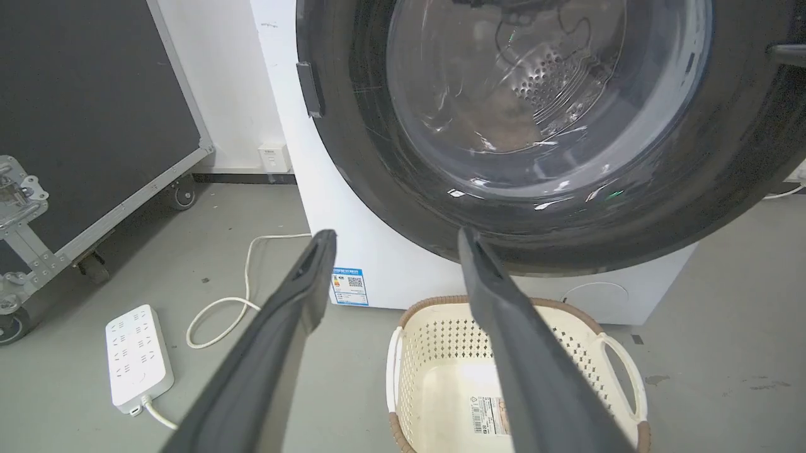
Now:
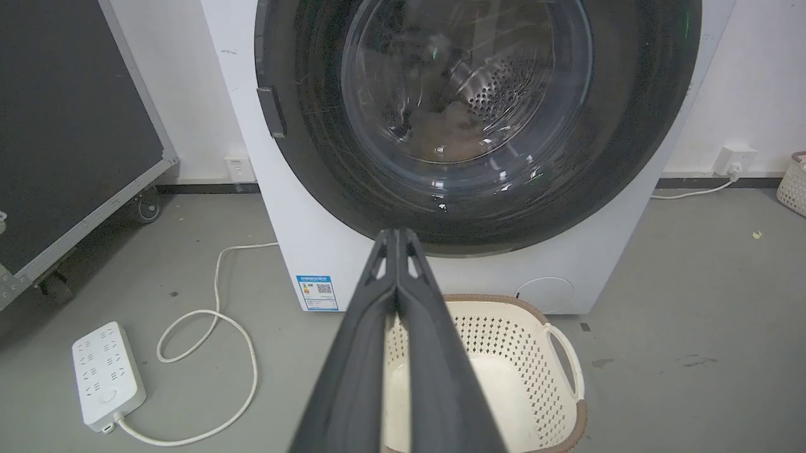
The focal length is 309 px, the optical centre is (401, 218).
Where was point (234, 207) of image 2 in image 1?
[267, 197]
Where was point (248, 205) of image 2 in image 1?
[281, 195]
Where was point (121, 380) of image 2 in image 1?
[151, 364]
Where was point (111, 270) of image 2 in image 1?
[147, 254]
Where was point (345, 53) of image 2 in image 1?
[391, 25]
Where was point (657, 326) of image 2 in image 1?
[719, 342]
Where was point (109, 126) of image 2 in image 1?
[149, 113]
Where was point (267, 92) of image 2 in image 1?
[307, 67]
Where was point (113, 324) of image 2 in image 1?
[146, 307]
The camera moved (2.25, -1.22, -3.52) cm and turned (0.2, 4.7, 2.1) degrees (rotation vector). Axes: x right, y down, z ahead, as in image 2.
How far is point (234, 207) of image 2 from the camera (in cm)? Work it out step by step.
Match in image 1: (267, 197)
Lens distortion: small
Without the rotation = (267, 197) rotated by (-0.2, -4.7, -2.1) degrees = (235, 203)
Disparity in y = 203 − 207 = -4 px, too small to triangulate
Estimated depth ≈ 110.6 cm
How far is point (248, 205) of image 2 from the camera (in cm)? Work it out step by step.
Match in image 1: (281, 195)
Lens distortion: small
Without the rotation = (281, 195) rotated by (-0.2, -4.7, -2.1) degrees = (250, 200)
Disparity in y = 200 − 205 = -5 px, too small to triangulate
Estimated depth ≈ 111.4 cm
